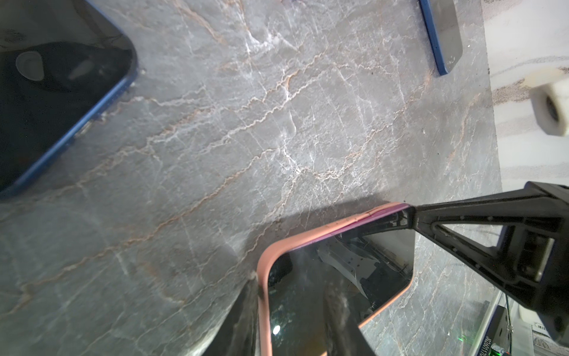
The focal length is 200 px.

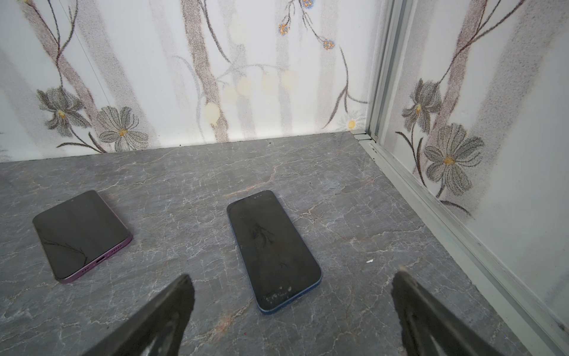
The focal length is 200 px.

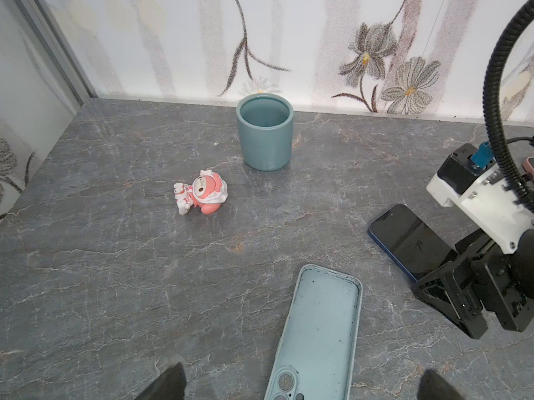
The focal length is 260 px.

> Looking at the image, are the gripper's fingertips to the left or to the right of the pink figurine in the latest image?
Right
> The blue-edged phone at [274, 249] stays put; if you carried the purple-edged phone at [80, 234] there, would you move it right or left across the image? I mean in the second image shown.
Right
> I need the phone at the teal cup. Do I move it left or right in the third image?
Left
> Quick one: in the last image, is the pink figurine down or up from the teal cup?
Down
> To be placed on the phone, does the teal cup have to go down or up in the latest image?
Down
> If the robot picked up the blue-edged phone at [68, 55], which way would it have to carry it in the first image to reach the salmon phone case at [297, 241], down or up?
Down
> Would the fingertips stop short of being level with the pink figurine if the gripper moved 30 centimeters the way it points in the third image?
No
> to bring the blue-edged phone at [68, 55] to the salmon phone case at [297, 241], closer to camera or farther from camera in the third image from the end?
Farther
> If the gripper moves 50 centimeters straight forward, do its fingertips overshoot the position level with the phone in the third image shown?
Yes
